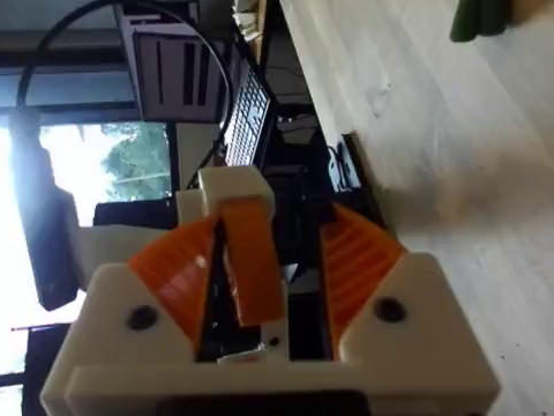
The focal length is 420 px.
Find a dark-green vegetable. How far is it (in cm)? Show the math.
Location: (478, 17)
Endpoints: (453, 21), (514, 21)
Size in pixels = 514 - 453 = 61 px
Real size: about 3.5 cm
Depth = focal length * real size / size in pixels = 420 * 3.5 / 61 = 24.1 cm
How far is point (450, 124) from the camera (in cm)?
31.2
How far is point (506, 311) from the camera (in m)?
0.268
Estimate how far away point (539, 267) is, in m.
0.239
